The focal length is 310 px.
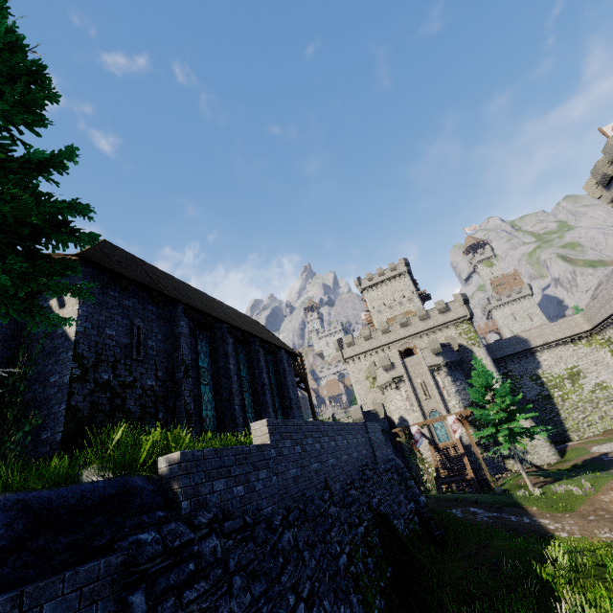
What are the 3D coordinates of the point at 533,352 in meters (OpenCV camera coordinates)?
(34.62, 7.10, 46.84)

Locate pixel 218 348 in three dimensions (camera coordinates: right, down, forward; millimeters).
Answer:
(-4242, 2017, 14836)

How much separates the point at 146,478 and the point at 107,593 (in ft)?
5.04

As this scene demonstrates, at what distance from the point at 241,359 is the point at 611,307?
153ft

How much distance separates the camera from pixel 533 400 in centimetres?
4506

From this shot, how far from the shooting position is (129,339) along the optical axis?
1070 cm

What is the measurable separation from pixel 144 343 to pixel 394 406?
1525 inches

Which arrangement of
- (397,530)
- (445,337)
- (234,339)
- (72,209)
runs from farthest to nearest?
(445,337)
(234,339)
(397,530)
(72,209)

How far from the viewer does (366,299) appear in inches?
2530

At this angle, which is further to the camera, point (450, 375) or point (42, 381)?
point (450, 375)

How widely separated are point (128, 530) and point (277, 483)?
12.6 feet

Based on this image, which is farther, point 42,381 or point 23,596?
point 42,381

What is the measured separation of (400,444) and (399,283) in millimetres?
31554

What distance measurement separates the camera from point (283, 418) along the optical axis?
59.9 ft

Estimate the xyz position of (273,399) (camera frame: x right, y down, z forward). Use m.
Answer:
(-1.89, 5.34, 17.53)

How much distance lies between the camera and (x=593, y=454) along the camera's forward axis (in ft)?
106

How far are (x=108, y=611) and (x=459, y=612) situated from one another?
1100 cm

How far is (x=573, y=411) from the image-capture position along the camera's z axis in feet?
140

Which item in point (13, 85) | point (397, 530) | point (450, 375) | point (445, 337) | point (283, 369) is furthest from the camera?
point (445, 337)

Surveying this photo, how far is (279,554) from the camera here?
6258 mm

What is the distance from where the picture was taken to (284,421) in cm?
886

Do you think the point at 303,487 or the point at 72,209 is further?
the point at 303,487

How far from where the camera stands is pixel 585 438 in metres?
40.3
